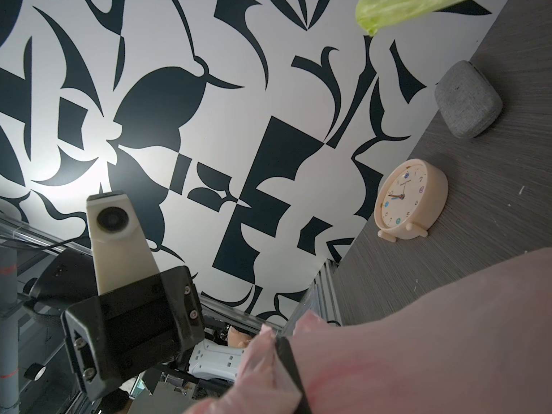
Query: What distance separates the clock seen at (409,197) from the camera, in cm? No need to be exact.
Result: 39
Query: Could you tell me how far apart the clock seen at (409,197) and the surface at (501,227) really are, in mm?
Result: 135
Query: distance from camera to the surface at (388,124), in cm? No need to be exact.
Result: 54
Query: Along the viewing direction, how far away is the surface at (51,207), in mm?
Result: 663
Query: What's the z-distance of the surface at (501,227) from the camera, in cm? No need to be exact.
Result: 26
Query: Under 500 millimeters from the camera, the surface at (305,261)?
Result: no
